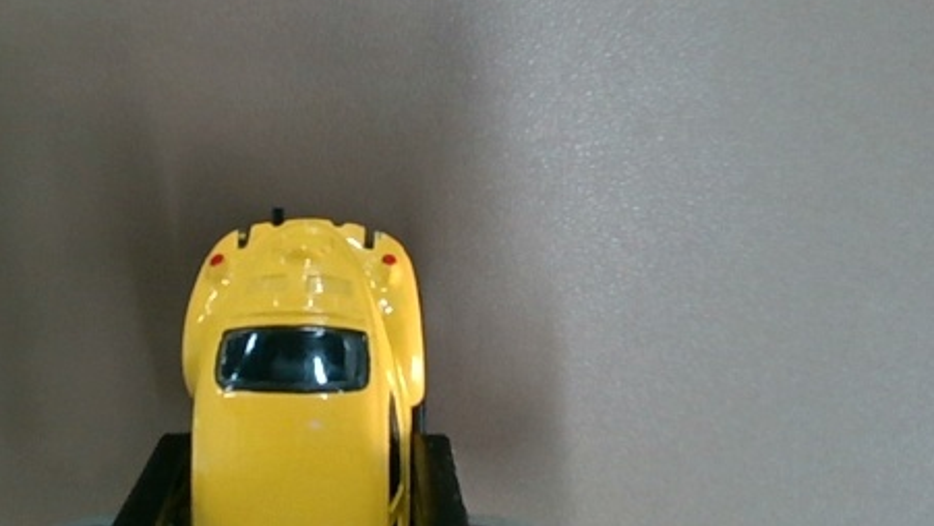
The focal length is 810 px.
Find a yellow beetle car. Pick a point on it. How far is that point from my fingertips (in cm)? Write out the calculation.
Where the fingertips would meet: pixel (302, 478), depth ≈ 16.4 cm
Yellow beetle car: pixel (301, 322), depth ≈ 13.5 cm
Ahead = object depth − fingertip depth = 13.5 − 16.4 = -2.9 cm
Right of the fingertips ≈ 0.2 cm
Down from the fingertips ≈ -3.8 cm
Total distance = √(ahead² + right² + down²) = √((-2.9)² + 0.2² + (-3.8)²) = 4.8 cm
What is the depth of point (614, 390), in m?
0.16
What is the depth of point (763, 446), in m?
0.16
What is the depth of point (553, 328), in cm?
16.2
